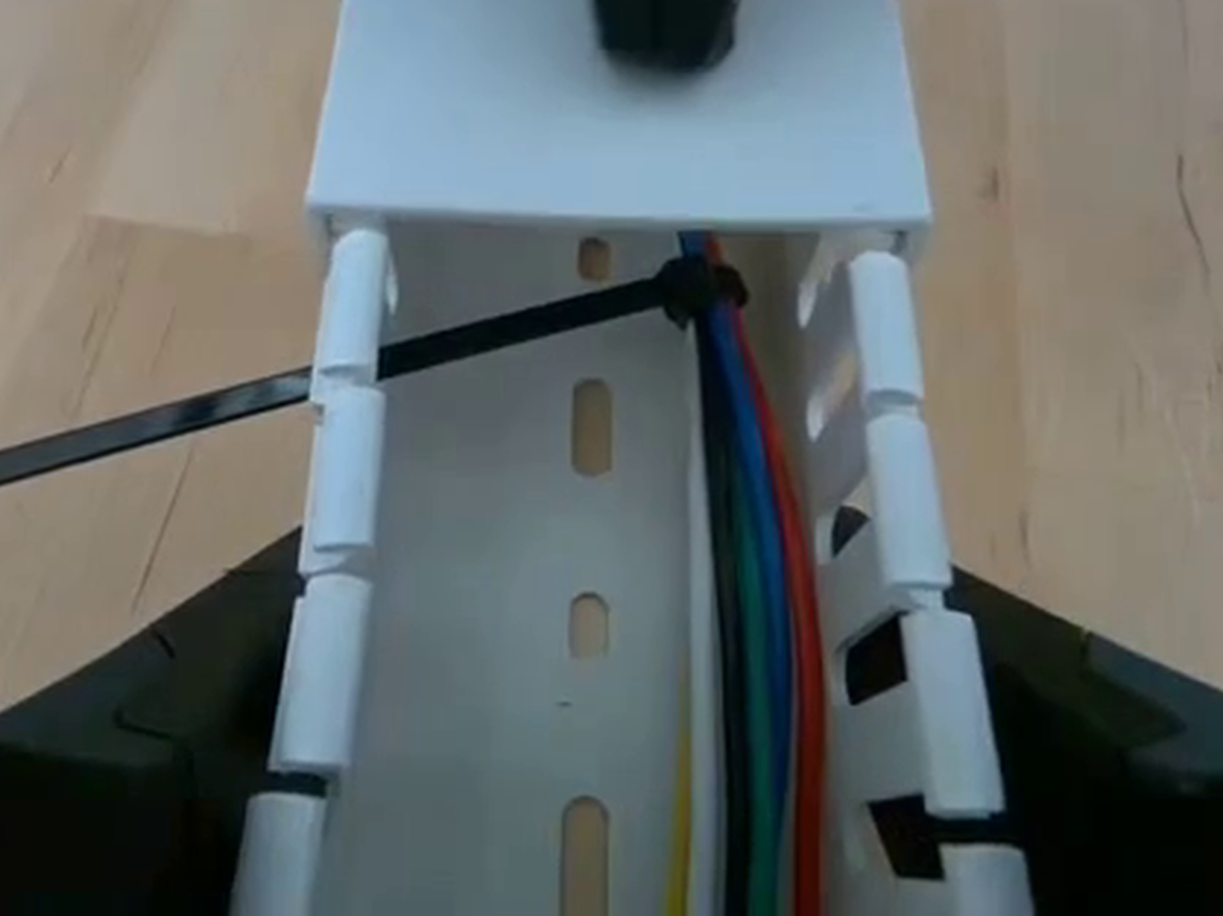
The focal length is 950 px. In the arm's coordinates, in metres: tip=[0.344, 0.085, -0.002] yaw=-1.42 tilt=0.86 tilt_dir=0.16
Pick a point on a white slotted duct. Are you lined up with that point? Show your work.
White slotted duct: pixel (589, 592)
Spot straight below the gripper: (593, 597)
Error right in the picture ≈ -0.001 m
Error up in the picture ≈ 0.001 m
Picture right, in the arm's axes = (cos(yaw), sin(yaw)) = (cos(-1.42), sin(-1.42)) = (0.150, -0.989)
Picture up, in the arm's axes = (-sin(yaw), cos(yaw)) = (0.989, 0.150)
Move = error right · picture right + error up · picture up = -0.001 · (0.150, -0.989) + 0.001 · (0.989, 0.150) = (0.001, 0.001) m
Target = tip + move = (0.344, 0.085) + (0.001, 0.001) = (0.345, 0.086) m
Distance to move = √(0.001² + 0.001²) = 0.001 m
Lined up (within 0.02 m)? 0.001 < 0.02, so yes
